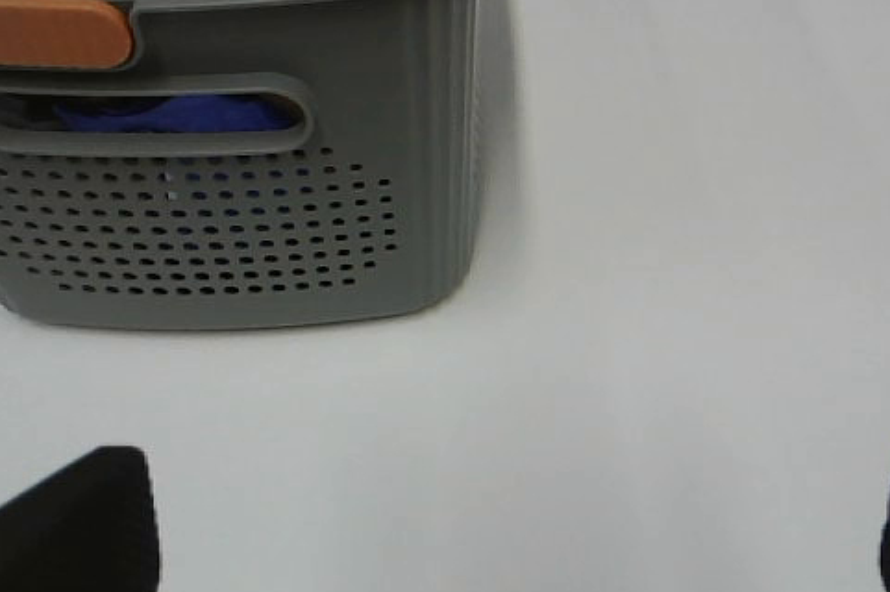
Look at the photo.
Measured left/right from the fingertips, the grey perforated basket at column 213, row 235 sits 12 cm left.
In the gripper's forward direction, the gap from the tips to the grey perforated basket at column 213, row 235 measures 26 cm.
